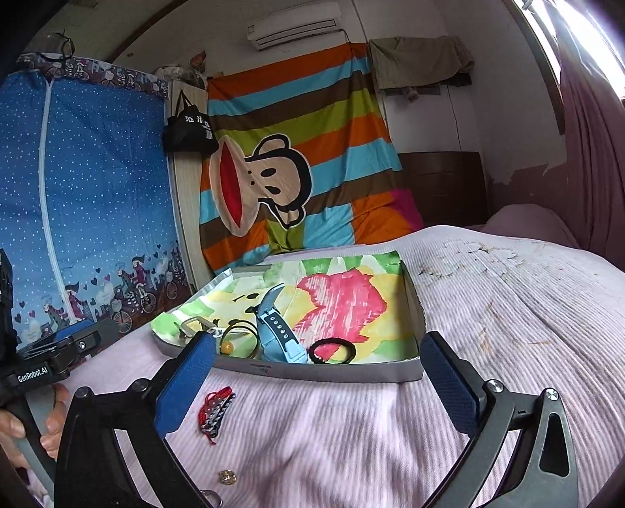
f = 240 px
Q: Is the tray at pixel (333, 373) at less than 100 mm from the camera? Answer yes or no.
A: No.
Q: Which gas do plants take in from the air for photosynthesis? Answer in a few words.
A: Carbon dioxide
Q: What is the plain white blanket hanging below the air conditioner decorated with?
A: The blanket below the air conditioner isn't plain white; it has colorful stripes and a cartoon monkey face.
Q: How long would a straight line from the spot at pixel (447, 418) to the tray at pixel (333, 373) be in mm?
A: ~113 mm.
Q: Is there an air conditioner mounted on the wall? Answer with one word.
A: Yes
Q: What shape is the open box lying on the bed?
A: The open box is rectangular.
